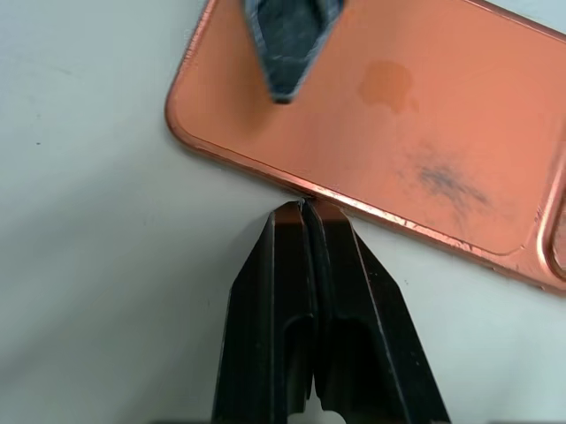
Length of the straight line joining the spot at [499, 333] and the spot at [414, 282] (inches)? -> 1.2
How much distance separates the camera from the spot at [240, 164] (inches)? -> 3.8
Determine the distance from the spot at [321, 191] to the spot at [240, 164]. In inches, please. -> 0.9
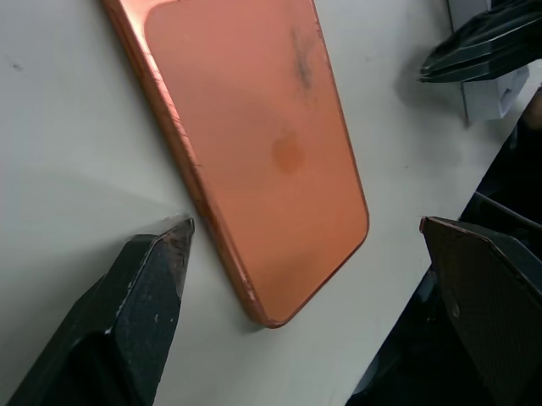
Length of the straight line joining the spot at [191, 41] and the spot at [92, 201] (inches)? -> 1.9
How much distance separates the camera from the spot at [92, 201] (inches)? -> 3.3
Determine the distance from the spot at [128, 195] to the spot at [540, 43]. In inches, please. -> 8.1
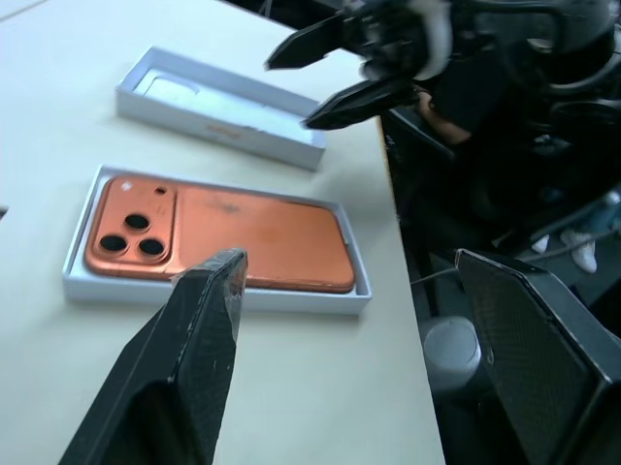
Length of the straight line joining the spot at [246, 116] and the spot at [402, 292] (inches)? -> 8.8
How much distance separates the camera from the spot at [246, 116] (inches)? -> 14.7
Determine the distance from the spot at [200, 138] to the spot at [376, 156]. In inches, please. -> 10.3
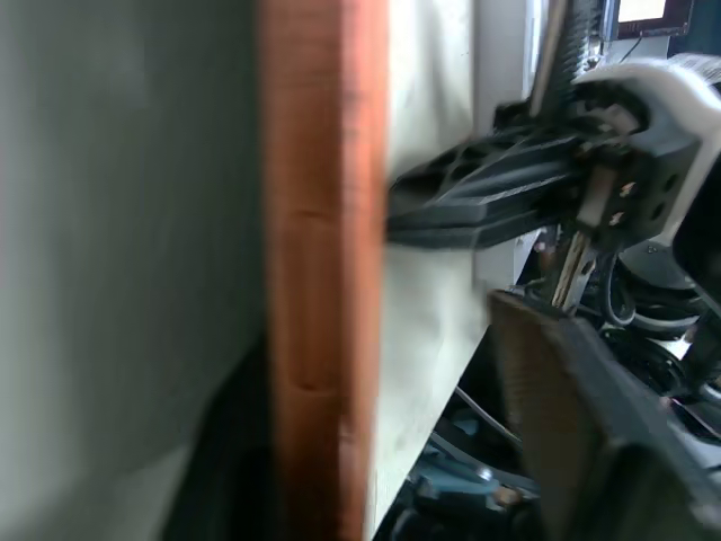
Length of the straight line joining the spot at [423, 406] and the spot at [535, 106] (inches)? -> 4.9
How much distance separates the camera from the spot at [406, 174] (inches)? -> 5.0
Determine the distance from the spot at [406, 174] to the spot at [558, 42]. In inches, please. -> 2.5
